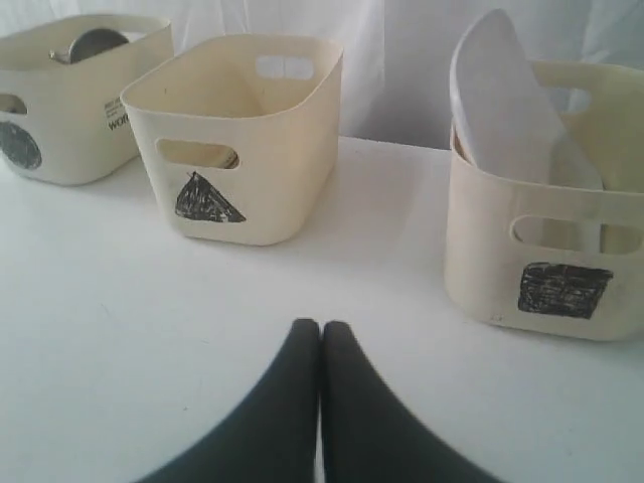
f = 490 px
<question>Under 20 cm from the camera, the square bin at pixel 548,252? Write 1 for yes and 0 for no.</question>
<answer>0</answer>
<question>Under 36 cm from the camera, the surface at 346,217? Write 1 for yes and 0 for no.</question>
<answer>0</answer>
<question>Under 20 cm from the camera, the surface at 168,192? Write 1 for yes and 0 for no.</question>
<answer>0</answer>
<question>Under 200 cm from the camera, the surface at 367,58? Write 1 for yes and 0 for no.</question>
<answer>1</answer>
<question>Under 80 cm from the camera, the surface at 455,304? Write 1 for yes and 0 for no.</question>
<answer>1</answer>
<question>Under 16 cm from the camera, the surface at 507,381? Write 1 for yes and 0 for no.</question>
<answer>0</answer>
